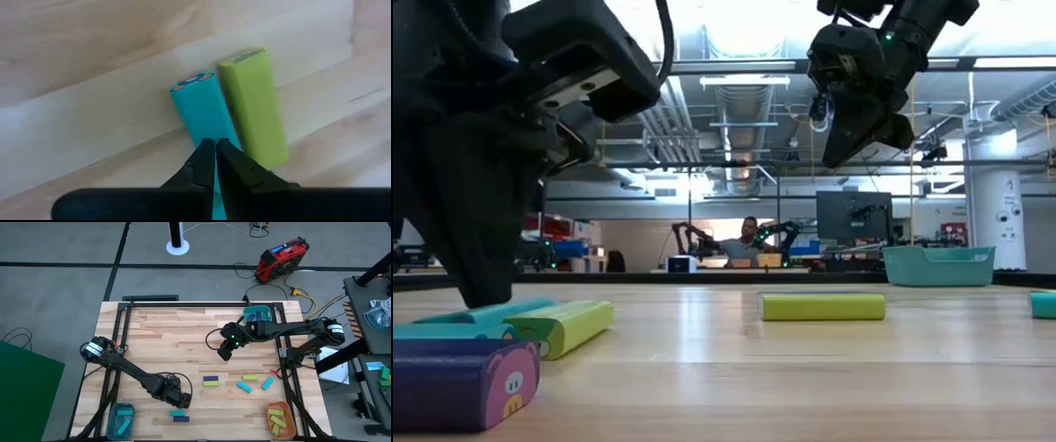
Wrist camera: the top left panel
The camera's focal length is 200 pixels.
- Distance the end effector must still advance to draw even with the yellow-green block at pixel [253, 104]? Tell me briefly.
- 0.4 inches in the pointing direction.
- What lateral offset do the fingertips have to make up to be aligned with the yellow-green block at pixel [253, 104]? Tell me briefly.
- 0.9 inches right or so.
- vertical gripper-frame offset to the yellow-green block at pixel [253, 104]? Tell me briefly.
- Around 0.8 inches up, I think.
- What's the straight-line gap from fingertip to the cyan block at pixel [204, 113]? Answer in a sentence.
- It measures 0.8 inches.
